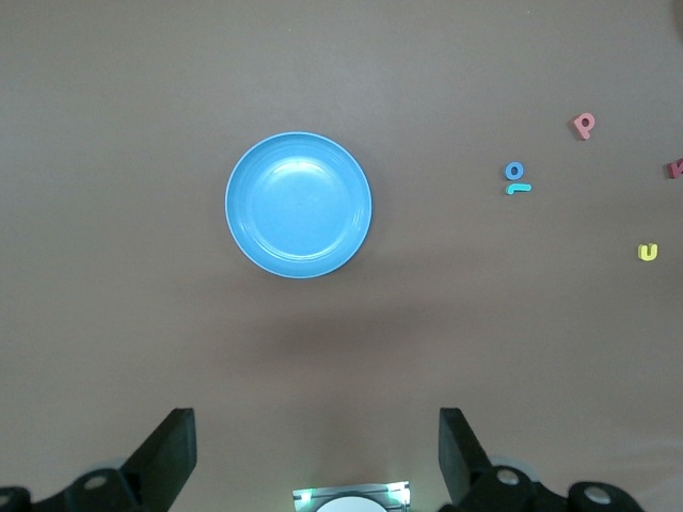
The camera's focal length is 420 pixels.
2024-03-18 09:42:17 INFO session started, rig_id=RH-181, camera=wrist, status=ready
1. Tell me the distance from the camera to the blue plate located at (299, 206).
0.576m
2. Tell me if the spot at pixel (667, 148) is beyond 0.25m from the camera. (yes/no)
yes
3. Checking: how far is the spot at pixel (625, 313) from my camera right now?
0.624m
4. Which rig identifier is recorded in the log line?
RH-181
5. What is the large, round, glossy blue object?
A plate
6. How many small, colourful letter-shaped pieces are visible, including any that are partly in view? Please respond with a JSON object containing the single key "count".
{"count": 5}
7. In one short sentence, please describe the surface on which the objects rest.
The objects rest on a plain, smooth, greyish-brown surface.
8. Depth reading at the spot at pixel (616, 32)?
0.539m
